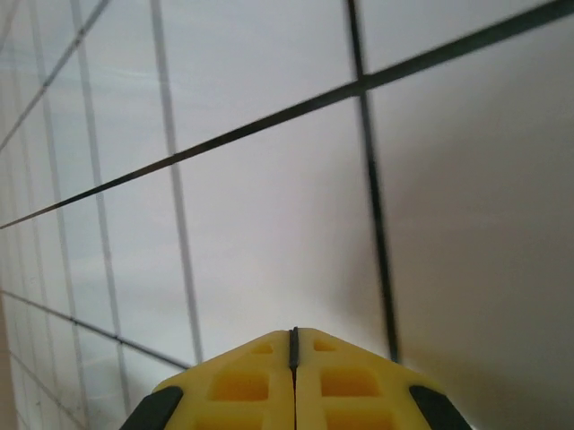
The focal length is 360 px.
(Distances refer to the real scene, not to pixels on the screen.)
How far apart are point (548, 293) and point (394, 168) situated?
4.2cm

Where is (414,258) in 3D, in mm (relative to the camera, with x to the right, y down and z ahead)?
(32, 10, 87)

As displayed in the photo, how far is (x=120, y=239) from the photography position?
0.214 metres

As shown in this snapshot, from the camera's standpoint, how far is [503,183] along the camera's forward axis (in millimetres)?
72

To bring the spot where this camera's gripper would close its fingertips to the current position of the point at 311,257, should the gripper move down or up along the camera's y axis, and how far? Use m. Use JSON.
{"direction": "up", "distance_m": 0.022}

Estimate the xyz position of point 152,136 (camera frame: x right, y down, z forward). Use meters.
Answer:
(-0.065, -0.040, 0.172)

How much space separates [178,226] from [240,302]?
5.1 centimetres

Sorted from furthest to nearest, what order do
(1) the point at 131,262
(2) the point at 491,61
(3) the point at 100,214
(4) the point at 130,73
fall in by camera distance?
(3) the point at 100,214 > (1) the point at 131,262 > (4) the point at 130,73 > (2) the point at 491,61

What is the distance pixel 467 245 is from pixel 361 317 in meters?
0.036

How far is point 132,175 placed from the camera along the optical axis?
0.633 ft

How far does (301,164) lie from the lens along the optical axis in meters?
0.109

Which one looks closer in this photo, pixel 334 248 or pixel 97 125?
pixel 334 248

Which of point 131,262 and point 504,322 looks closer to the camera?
point 504,322

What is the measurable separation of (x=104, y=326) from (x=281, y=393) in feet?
0.759

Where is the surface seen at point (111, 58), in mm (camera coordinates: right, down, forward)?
(-98, -90, 197)

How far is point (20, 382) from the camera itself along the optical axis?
535 millimetres

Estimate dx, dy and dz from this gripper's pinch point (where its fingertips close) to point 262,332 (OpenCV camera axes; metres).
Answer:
(-0.011, 0.007, 0.037)

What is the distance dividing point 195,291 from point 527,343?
0.125 meters

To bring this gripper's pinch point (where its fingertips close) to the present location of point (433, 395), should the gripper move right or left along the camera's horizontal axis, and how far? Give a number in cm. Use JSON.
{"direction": "right", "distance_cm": 2.3}

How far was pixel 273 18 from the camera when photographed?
0.111 m

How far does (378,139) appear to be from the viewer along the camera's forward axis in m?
0.091

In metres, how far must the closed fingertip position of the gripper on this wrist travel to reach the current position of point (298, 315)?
0.023

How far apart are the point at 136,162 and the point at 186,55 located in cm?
6.8

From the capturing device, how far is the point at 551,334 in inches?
2.72

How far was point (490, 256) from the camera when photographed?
0.075 meters

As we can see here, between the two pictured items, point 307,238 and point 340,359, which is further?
point 307,238

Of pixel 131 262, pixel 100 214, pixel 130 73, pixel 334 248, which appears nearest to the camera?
pixel 334 248
